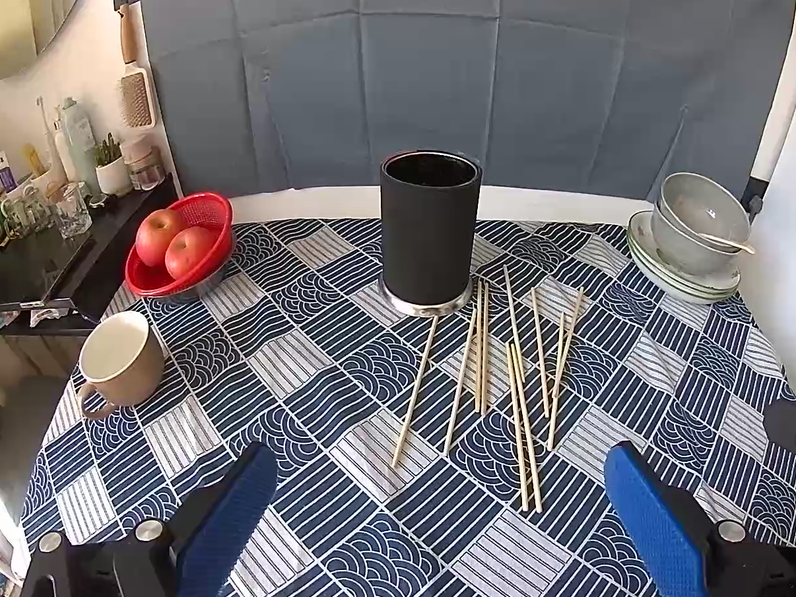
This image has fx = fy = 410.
how wide is the tall black cylindrical holder near (430, 192), more than 20 cm? (Y/N) -> N
Q: distance between the tall black cylindrical holder near (430, 192) and the tan mug near (111, 361)? (Unit: centimetres) -> 39.8
what depth is the tall black cylindrical holder near (430, 192) at
(Unit: centimetres) -> 37.3
